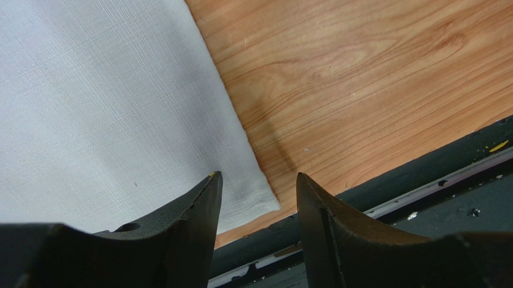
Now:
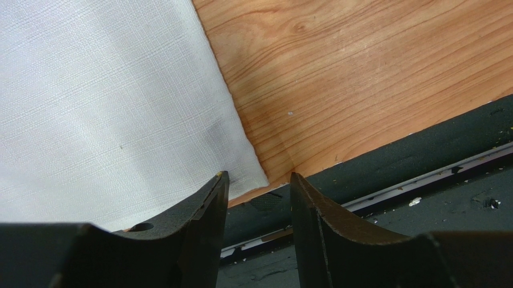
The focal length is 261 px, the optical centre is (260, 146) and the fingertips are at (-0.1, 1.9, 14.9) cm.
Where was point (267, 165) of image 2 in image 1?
[283, 196]
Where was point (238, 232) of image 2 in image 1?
[253, 251]
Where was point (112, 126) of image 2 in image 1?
[125, 165]
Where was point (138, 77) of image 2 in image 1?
[152, 118]
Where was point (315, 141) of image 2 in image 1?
[328, 171]
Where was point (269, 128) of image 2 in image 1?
[287, 163]
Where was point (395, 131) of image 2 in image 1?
[397, 159]
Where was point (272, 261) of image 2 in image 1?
[288, 276]
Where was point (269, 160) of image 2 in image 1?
[285, 191]
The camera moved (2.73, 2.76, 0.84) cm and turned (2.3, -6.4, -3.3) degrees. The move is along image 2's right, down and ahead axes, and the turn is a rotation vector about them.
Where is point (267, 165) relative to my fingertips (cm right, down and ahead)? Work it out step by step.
Match in image 1: (283, 196)
Lens distortion: small
With the camera's turn undone = (283, 196) rotated by (-2.3, 6.4, 3.3) degrees = (310, 210)
Disparity in y = 210 - 165 = 45 px
Pixels from centre = 210 - 146 = 64 px
Depth = (focal length * move down - pixels from centre * move ahead) / disparity = (261 * 2.76 - 64 * 0.84) / 45 = (720.36 - 53.76) / 45 = 666.6 / 45 = 14.8 cm
Right of the camera = (x - centre x) * depth / focal length = (267 - 260) * 14.8 / 261 = 0.4 cm
Down from the camera = (y - centre y) * depth / focal length = (165 - 146) * 14.8 / 261 = 1.1 cm
From the fingertips = (right, down, depth) - fingertips = (0.4, 1.1, 14.8) - (-0.1, 1.9, 14.9) = (0.5, -0.8, -0.1) cm
Between the fingers? maybe
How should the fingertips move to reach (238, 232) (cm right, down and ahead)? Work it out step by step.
Match in image 1: (253, 251)
Lens distortion: small
With the camera's turn undone = (253, 251) rotated by (-2.3, 6.4, 3.3) degrees = (276, 264)
Disparity in x = 276 - 238 = 38 px
Pixels from centre = 276 - 260 = 16 px
Depth = (focal length * move right - pixels from centre * move ahead) / disparity = (261 * 2.73 - 16 * 0.84) / 38 = (712.53 - 13.44) / 38 = 699.09 / 38 = 18.4 cm
Right of the camera = (x - centre x) * depth / focal length = (238 - 260) * 18.4 / 261 = -1.6 cm
Down from the camera = (y - centre y) * depth / focal length = (232 - 146) * 18.4 / 261 = 6.1 cm
From the fingertips = (right, down, depth) - fingertips = (-1.6, 6.1, 18.4) - (-0.1, 1.9, 14.9) = (-1.5, 4.2, 3.5) cm
Between the fingers? no
